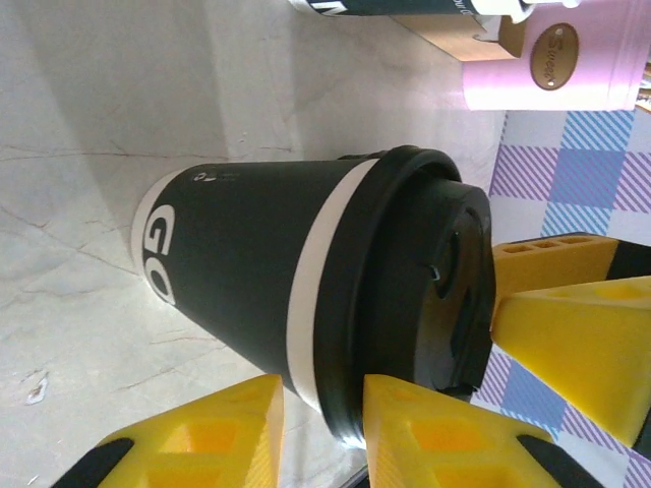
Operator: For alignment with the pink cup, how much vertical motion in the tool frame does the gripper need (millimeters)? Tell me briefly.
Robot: 91 mm up in the tool frame.
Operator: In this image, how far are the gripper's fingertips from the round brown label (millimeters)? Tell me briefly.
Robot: Close to 416 mm.
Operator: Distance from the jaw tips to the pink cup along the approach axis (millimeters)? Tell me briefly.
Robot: 325 mm along the approach axis.
